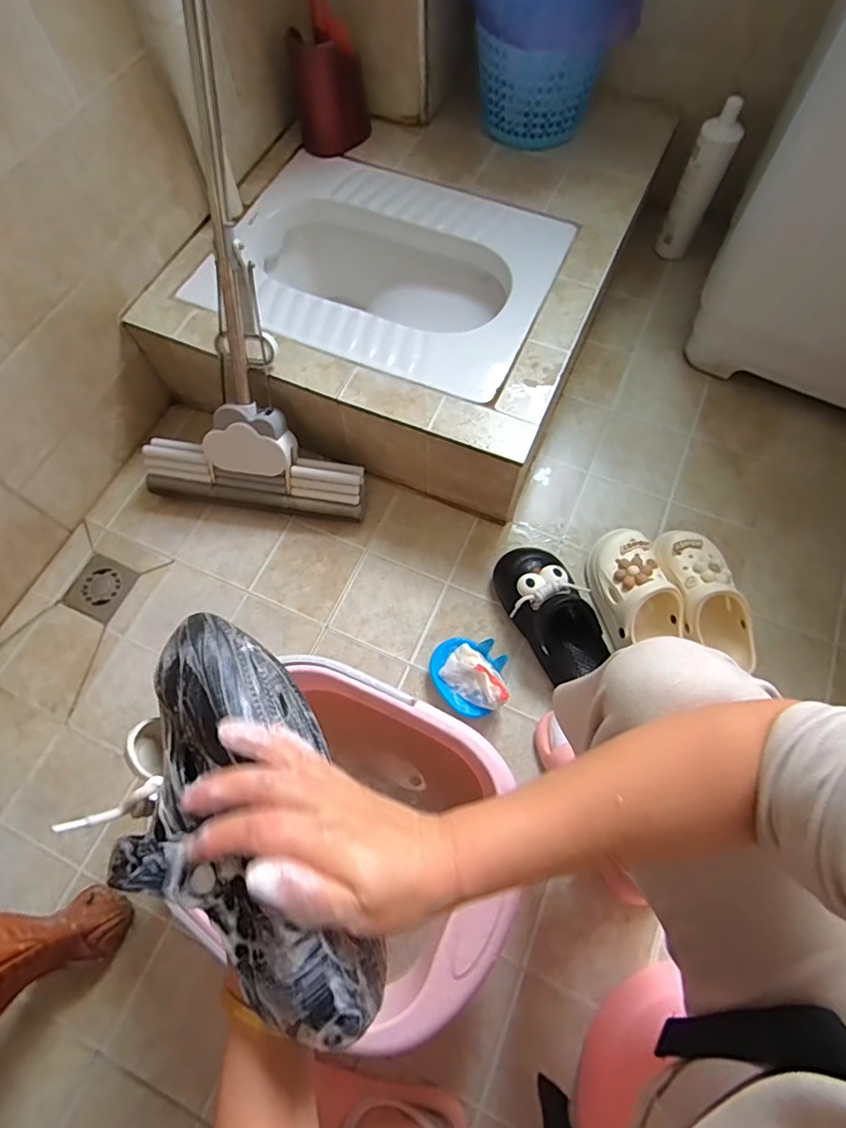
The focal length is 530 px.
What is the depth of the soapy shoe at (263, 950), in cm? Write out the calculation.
Opposite edges: (194, 613), (318, 1049)
Actual span across the line of sight: about 28.9 cm
Span in pixels = sqrt((318 - 194)^2 + (1049 - 613)^2) = 453 px
Depth = focal length * actual span / span in pixels = 530 * 28.9 / 453 = 33.8 cm
